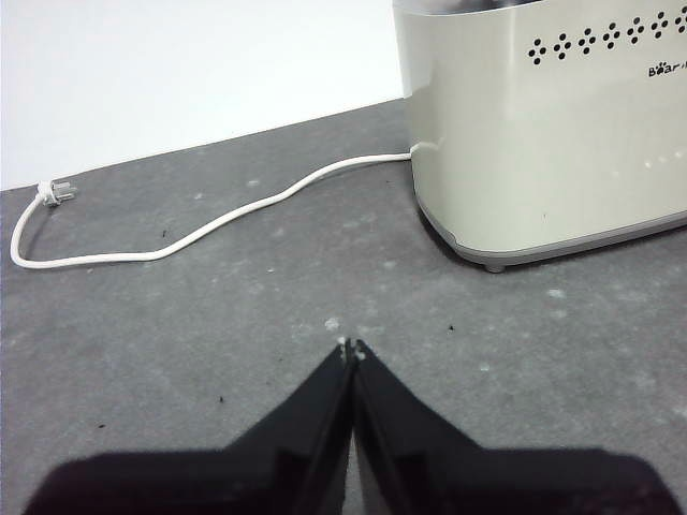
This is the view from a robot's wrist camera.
**Compute the depth difference, the surface at (174, 253) minus the surface at (310, 332).**
I'd say 130 mm.

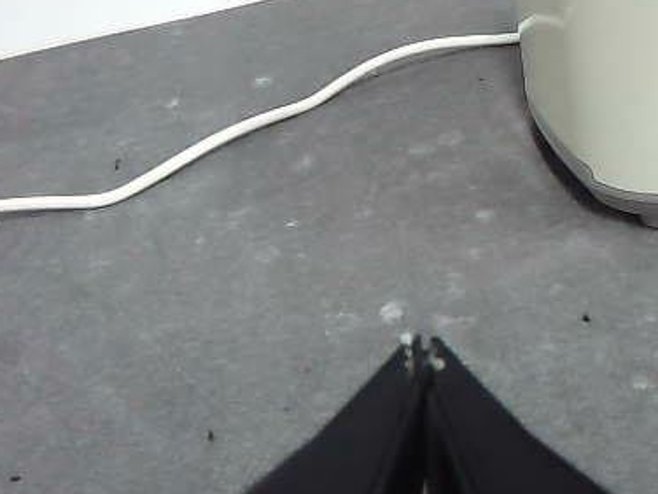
**Compute the depth difference, the surface at (422, 77) minus the surface at (324, 472).**
I'd say 425 mm.

